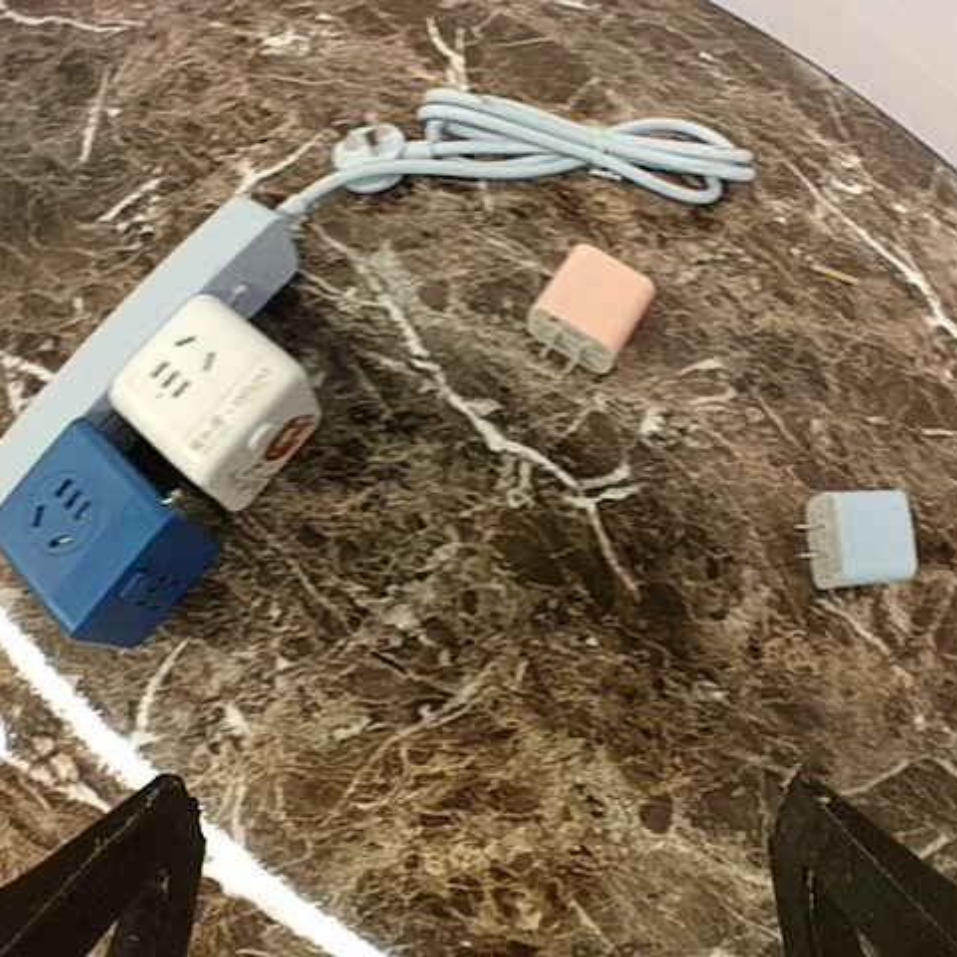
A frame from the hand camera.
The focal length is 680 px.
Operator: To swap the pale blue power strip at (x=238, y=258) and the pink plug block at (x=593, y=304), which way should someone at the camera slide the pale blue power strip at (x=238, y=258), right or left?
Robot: Right.
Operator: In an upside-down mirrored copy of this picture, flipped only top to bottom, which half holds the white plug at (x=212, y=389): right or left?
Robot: Left.
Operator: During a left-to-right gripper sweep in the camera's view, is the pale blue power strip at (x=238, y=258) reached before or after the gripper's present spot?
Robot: Before.
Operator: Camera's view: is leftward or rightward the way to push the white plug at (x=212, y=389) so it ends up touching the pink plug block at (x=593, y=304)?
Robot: Rightward.
